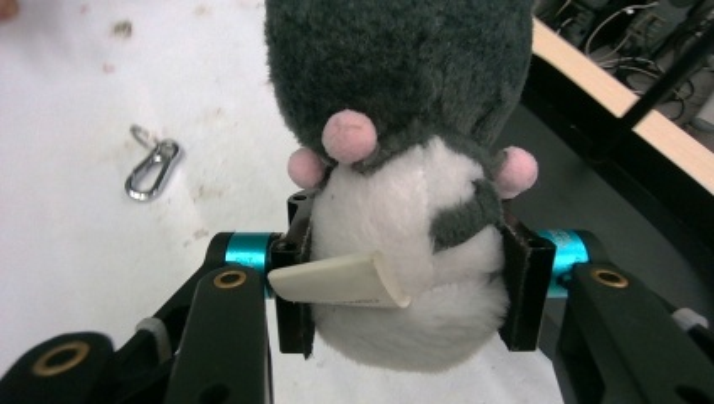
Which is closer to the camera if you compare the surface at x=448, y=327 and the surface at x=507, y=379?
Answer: the surface at x=448, y=327
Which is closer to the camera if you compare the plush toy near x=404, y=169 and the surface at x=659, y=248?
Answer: the plush toy near x=404, y=169
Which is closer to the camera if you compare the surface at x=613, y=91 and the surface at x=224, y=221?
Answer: the surface at x=224, y=221
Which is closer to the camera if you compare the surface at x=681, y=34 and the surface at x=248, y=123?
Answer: the surface at x=248, y=123
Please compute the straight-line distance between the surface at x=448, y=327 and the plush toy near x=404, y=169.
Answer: 1.4 inches
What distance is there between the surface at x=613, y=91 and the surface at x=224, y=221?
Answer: 15.1 inches
